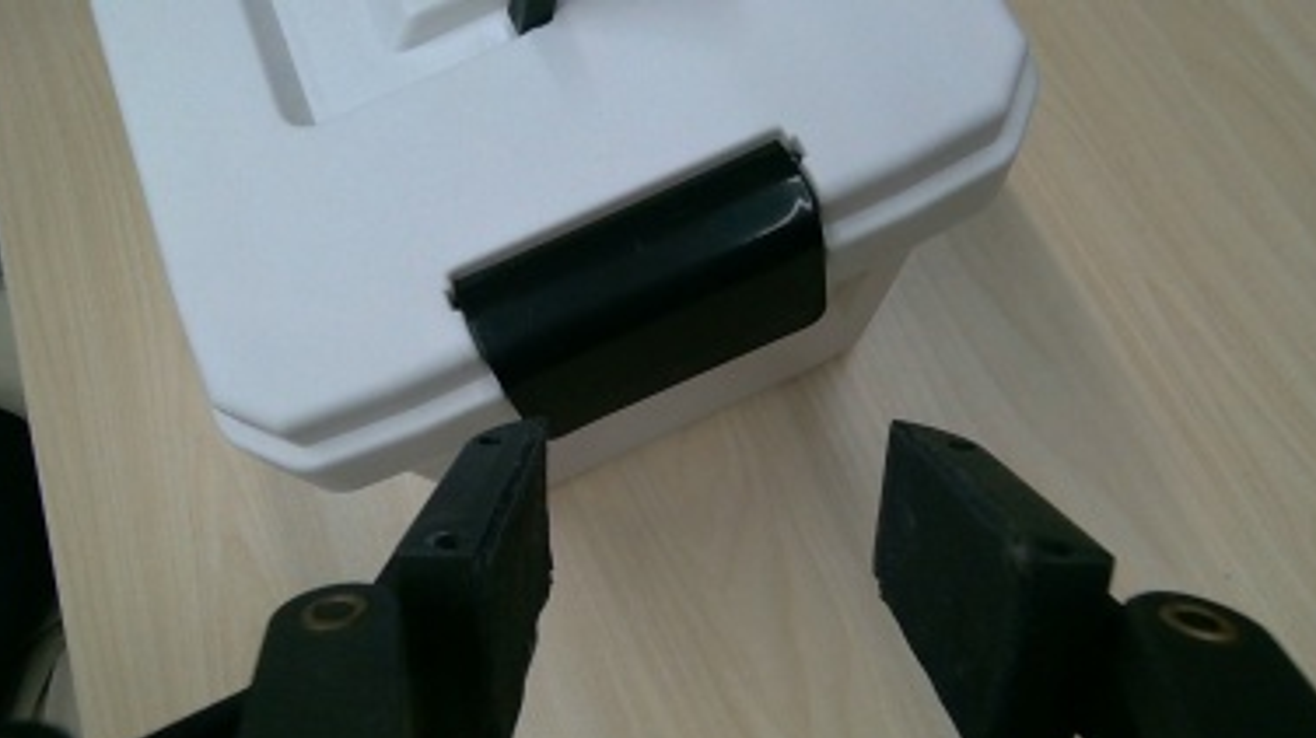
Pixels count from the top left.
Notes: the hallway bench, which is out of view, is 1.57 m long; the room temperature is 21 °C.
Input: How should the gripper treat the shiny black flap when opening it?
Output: Pull its lower edge outward gently.
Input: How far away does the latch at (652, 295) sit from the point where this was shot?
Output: 14.0 centimetres
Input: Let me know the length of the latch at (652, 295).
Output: 6.8 centimetres
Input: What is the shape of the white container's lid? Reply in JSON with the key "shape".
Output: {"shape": "rectangular with cut-off corners"}
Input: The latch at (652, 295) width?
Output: 3.6 centimetres
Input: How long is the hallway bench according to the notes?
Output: The hallway bench is 1.57 m long.
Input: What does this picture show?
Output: A white plastic box with a black clasp on its front sits on a light wood-grain surface, with two dark gripper fingers in the foreground.
